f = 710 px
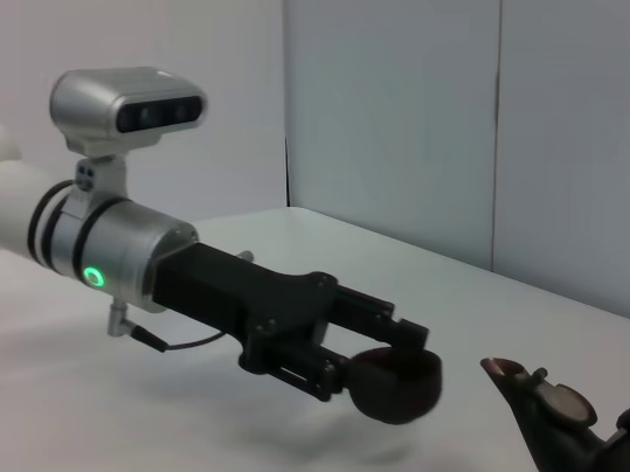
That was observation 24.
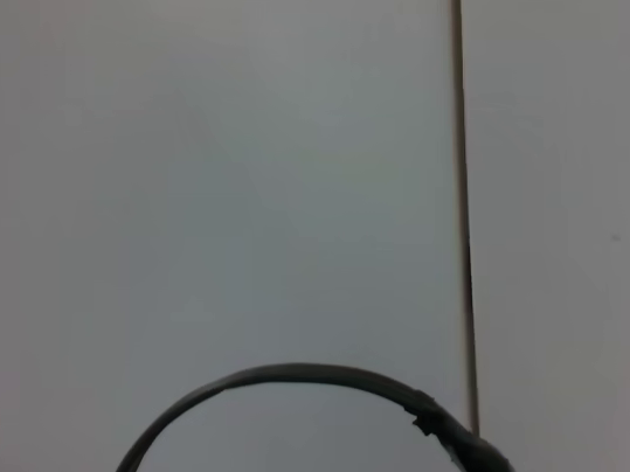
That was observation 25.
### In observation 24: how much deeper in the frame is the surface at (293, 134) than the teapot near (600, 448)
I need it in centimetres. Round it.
75 cm.

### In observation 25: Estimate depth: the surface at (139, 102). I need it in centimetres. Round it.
47 cm.

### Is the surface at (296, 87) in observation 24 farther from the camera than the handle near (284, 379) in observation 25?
Yes.

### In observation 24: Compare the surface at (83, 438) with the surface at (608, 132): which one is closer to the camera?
The surface at (83, 438).

